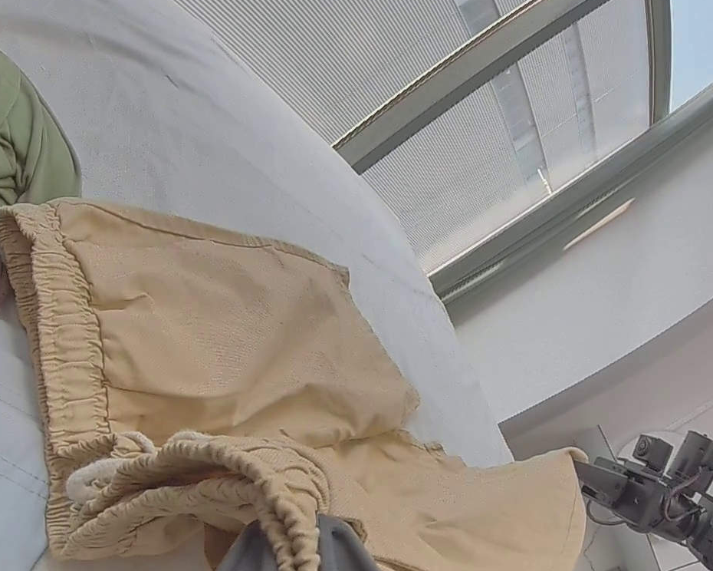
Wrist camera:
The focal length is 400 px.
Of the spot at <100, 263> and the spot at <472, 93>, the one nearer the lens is the spot at <100, 263>.
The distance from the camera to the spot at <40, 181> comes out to 17.4cm.
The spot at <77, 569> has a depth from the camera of 11.0cm.
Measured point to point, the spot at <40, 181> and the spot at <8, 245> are 4.4cm apart.
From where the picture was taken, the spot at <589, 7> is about 125.3cm away.
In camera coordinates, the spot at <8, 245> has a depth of 15.2cm.
